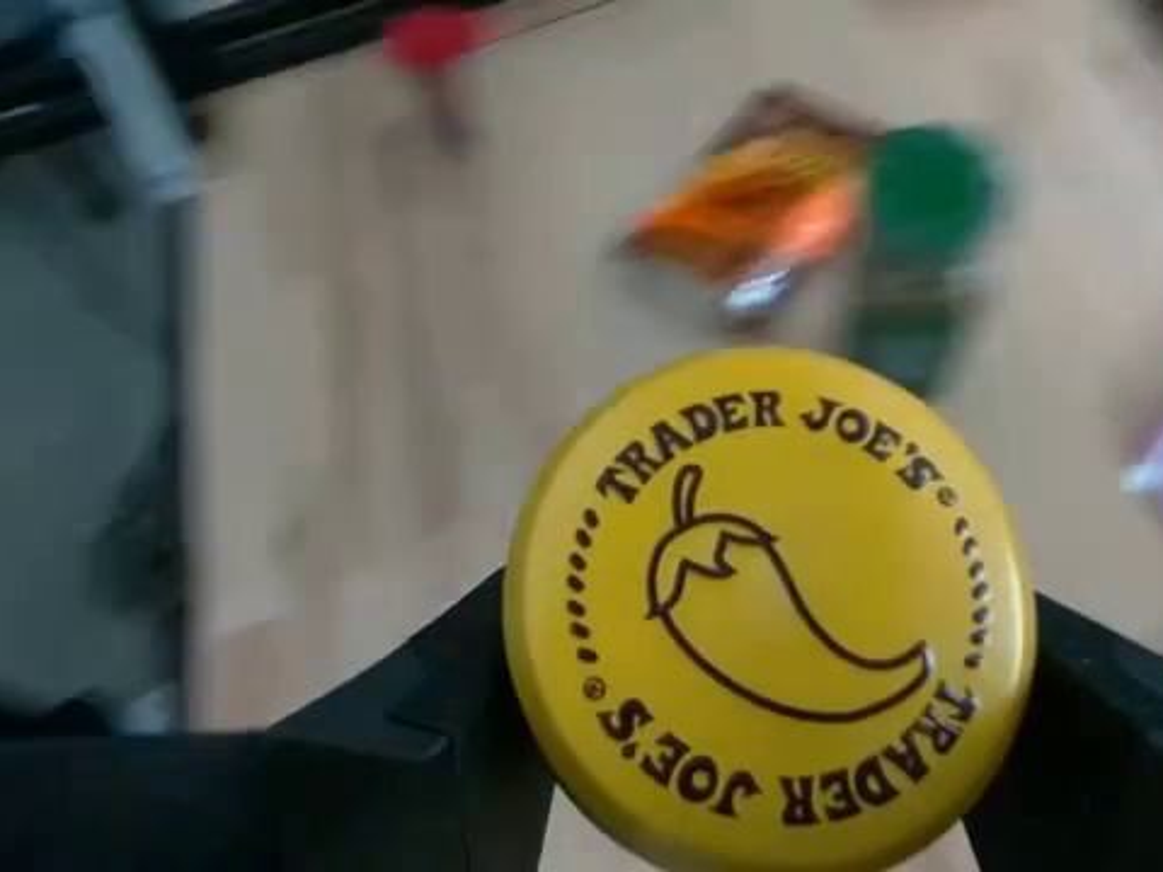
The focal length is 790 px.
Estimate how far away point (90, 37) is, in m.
0.574
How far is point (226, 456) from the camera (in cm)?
51.2
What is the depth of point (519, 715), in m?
0.072
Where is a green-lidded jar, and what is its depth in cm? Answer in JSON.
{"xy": [931, 197], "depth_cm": 21.8}
